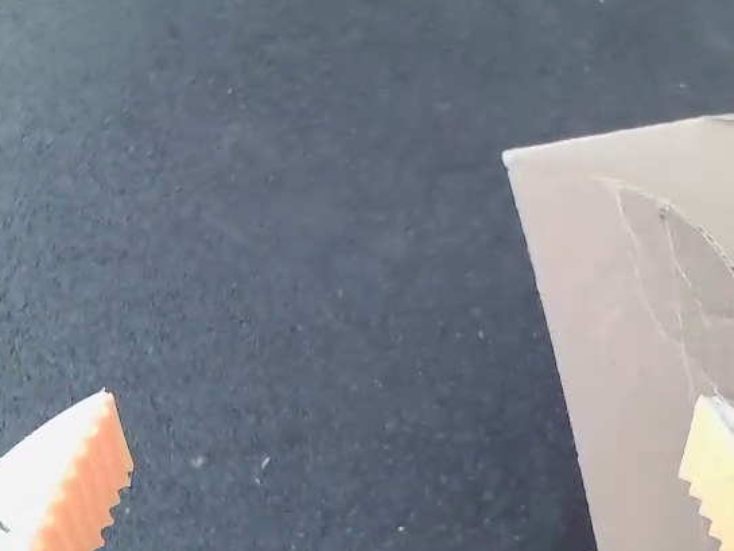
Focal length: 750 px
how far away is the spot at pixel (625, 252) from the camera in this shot 0.188 m
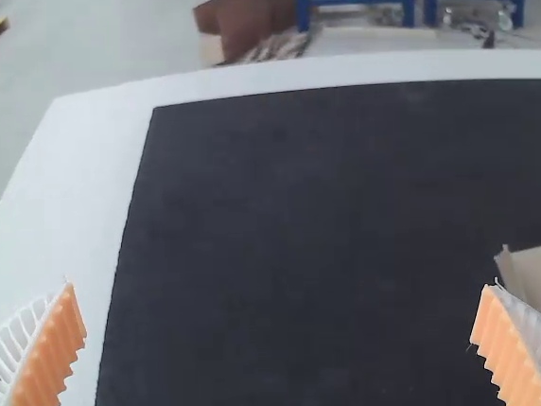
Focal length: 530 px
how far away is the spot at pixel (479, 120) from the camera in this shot 0.809 m
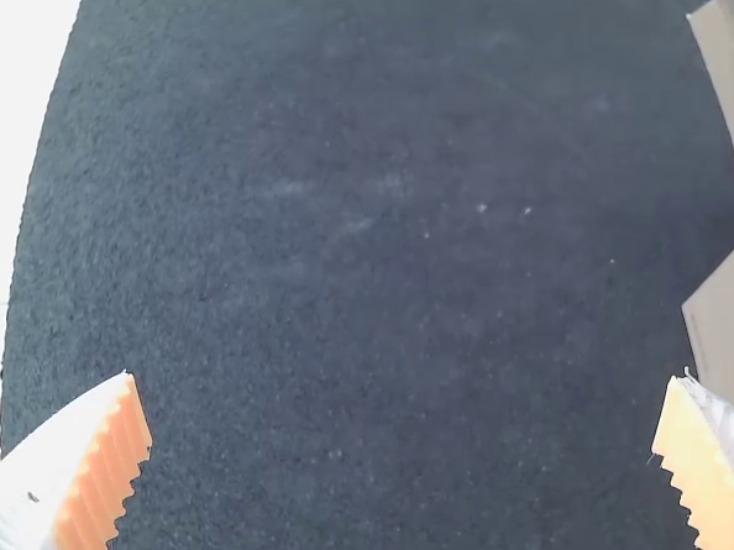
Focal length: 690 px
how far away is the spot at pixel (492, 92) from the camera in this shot 0.411 m
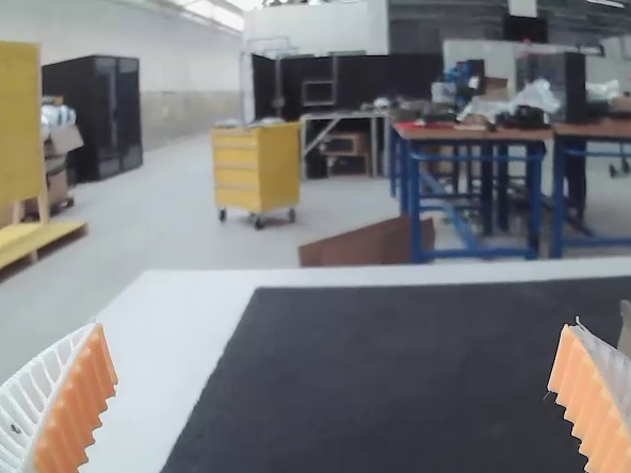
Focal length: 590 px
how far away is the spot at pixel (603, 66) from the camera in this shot 5.474 m
